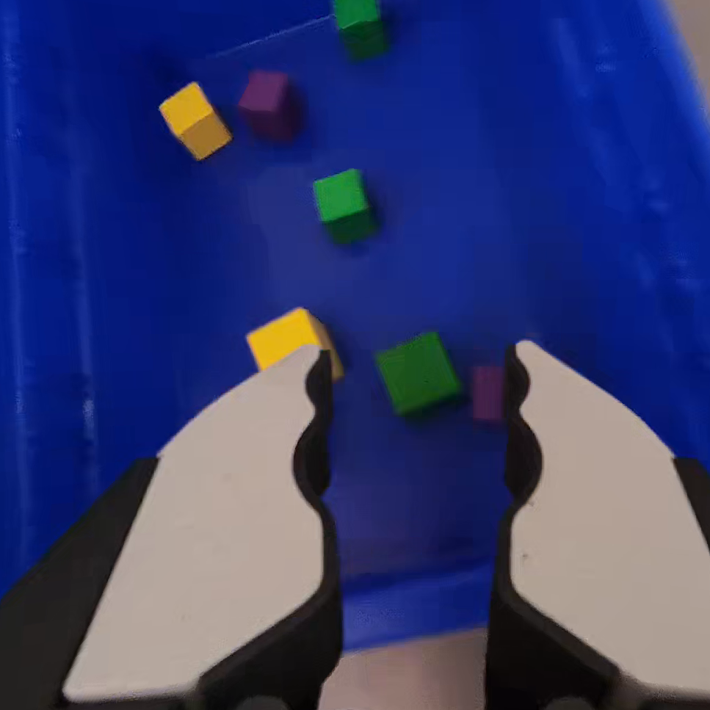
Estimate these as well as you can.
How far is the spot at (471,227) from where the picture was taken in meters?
0.252 m
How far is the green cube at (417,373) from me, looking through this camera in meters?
0.215 m
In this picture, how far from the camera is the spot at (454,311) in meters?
0.244 m
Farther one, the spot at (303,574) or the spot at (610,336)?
The spot at (610,336)
